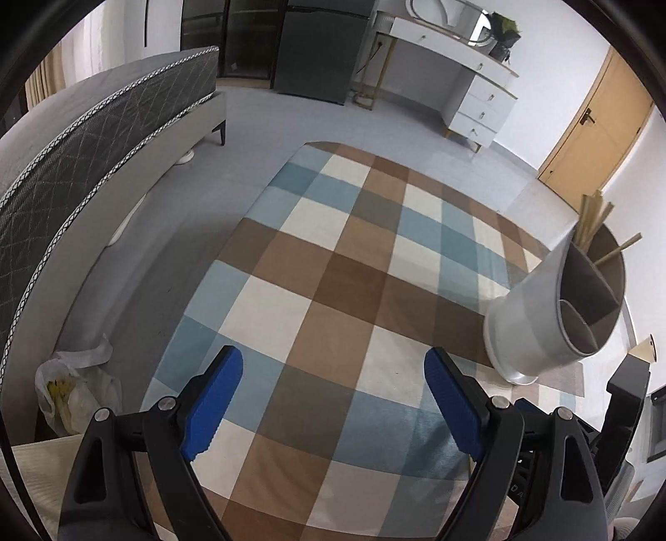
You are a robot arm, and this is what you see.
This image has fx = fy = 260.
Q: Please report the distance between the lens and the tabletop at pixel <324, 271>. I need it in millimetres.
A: 254 millimetres
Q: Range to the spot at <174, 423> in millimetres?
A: 61 millimetres
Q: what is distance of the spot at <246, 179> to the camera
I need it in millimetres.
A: 805 millimetres
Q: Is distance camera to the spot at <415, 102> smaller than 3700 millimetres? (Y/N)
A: Y
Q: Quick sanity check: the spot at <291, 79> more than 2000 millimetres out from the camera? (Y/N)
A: N
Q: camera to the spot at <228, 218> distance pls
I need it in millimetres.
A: 702 millimetres
